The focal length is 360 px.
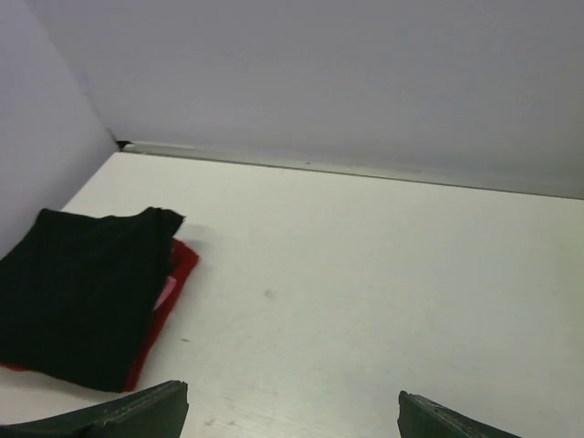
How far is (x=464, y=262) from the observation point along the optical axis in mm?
457

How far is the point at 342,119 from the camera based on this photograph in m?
0.630

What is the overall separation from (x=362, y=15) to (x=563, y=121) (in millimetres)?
336

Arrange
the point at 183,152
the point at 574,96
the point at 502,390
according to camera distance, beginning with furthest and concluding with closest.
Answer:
the point at 183,152 > the point at 574,96 > the point at 502,390

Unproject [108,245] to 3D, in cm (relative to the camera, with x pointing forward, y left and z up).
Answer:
(47.2, 24.1, -3.7)

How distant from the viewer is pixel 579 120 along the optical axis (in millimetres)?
516

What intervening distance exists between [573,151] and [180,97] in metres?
0.671

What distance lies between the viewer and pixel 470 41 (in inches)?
18.44

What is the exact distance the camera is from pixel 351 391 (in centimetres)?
39.1

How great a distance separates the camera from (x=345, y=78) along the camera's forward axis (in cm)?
56.2

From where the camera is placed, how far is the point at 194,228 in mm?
564

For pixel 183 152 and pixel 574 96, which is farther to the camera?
pixel 183 152

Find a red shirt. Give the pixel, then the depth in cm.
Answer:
(183, 265), 51.3 cm

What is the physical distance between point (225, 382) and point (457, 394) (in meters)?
0.255

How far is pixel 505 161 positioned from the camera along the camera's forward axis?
1.780 feet

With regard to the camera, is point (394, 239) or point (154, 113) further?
point (154, 113)

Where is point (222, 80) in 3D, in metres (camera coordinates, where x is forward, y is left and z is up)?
(0.632, 0.120, 0.242)

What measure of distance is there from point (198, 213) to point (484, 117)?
0.474m
